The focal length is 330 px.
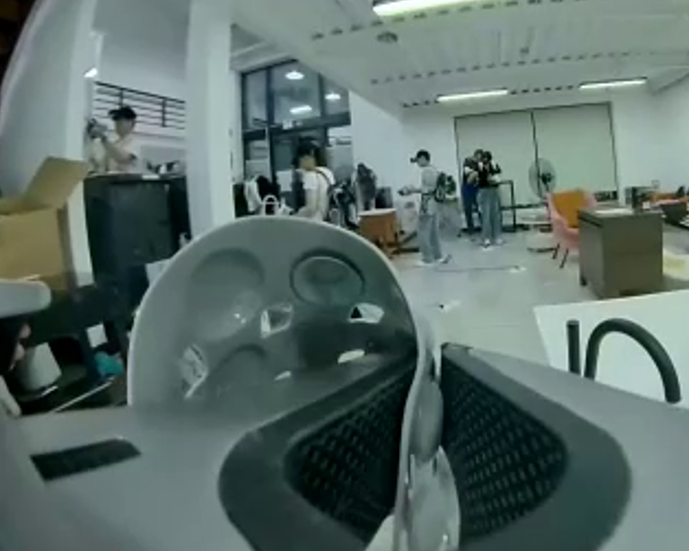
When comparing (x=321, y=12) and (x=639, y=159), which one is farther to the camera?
(x=639, y=159)

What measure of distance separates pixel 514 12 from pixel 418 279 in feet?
10.391

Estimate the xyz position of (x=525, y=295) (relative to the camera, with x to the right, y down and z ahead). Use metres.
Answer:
(1.604, 0.250, 2.739)

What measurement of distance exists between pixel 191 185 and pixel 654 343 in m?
2.532

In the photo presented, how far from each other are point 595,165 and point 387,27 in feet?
13.626

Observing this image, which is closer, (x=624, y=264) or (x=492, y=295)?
(x=624, y=264)

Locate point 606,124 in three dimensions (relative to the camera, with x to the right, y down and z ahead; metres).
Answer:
(4.272, -2.321, 3.858)

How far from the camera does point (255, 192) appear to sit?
128.49 inches

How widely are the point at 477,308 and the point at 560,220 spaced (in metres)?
1.685

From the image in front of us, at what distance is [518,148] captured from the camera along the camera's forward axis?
4.722 m

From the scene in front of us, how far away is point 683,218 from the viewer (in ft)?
11.116

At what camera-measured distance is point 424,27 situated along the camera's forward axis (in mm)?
2703

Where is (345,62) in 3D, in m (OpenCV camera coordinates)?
(-0.117, -2.699, 3.718)

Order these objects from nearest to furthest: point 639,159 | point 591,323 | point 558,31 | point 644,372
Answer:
1. point 644,372
2. point 591,323
3. point 558,31
4. point 639,159

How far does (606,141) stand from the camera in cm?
395.8

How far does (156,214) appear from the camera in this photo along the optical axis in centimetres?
219.8

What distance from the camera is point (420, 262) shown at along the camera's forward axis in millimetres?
4556

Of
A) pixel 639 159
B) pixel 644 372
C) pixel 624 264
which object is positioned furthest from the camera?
pixel 639 159

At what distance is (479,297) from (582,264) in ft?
3.321

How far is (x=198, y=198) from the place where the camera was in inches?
88.95

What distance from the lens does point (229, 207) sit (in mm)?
2358

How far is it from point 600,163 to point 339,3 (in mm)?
4789
